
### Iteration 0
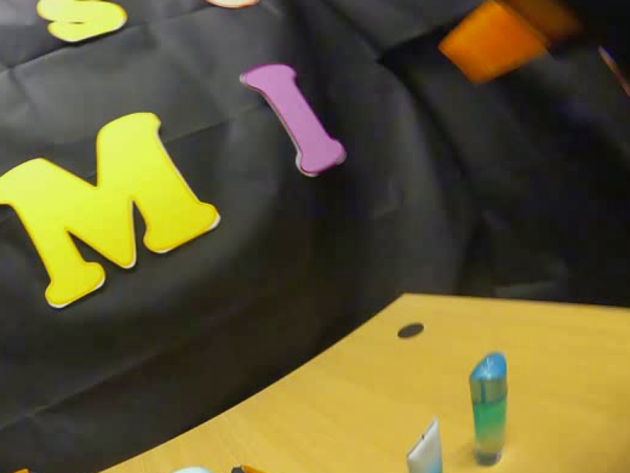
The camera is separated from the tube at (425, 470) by 26.7 centimetres.
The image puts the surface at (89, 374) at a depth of 49.5 centimetres.

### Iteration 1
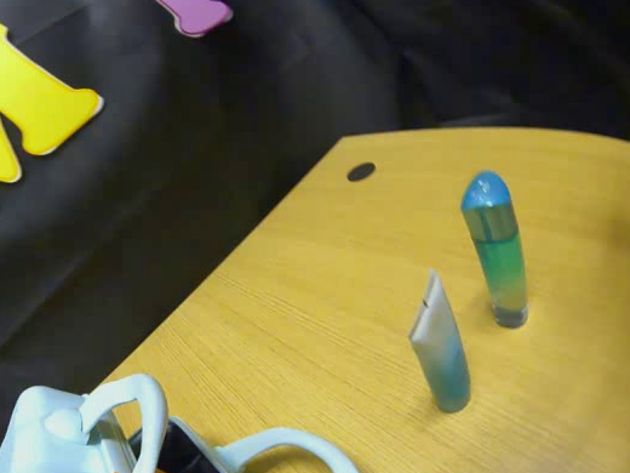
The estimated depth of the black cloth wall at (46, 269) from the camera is 43.9 centimetres.
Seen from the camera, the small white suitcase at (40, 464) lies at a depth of 9.8 centimetres.
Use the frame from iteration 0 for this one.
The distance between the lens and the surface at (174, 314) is 58.7 centimetres.
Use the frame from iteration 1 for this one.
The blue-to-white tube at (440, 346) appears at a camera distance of 19.3 centimetres.
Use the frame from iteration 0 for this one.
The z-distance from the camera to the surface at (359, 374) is 61.1 centimetres.
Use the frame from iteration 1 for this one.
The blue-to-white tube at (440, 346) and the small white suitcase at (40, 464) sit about 20.3 centimetres from each other.
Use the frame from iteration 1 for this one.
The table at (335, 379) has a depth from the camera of 34.9 centimetres.
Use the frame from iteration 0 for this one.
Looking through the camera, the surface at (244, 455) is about 46.3 centimetres away.
